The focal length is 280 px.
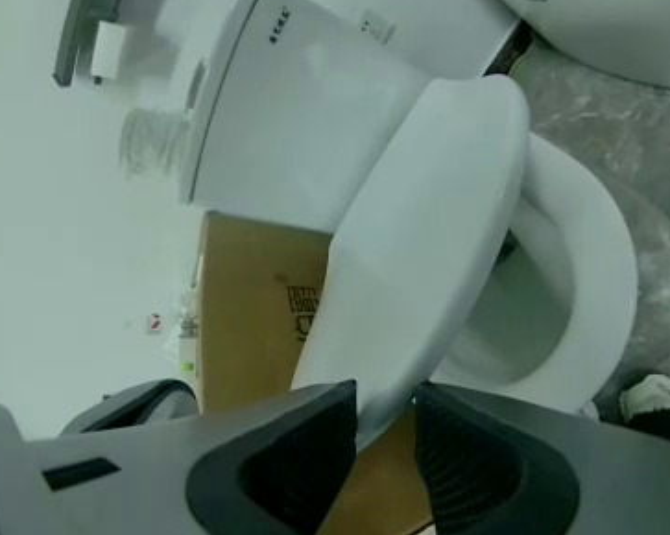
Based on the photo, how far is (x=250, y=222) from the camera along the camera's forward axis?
2.613 feet

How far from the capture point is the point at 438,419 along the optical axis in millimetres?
85

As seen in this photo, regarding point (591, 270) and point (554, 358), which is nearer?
point (591, 270)

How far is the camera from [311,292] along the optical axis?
2.282ft

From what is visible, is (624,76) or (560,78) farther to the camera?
(560,78)

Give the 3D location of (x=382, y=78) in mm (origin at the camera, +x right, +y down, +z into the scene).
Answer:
(62, -282, 358)

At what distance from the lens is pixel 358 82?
1.176 feet

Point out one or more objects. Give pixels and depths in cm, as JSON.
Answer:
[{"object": "seat", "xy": [595, 281], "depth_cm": 17.4}]

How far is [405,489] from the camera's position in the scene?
1.342ft

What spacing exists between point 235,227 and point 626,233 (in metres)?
0.789

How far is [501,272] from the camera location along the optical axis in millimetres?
474

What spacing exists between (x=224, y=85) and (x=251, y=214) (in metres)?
0.222

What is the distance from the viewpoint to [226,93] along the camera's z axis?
337 mm

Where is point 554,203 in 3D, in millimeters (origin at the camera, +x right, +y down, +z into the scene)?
(205, -59, 208)

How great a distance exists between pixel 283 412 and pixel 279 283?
0.610m

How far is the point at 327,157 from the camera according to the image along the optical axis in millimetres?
439

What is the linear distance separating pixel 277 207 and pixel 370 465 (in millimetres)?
481

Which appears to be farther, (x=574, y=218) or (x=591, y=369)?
(x=574, y=218)
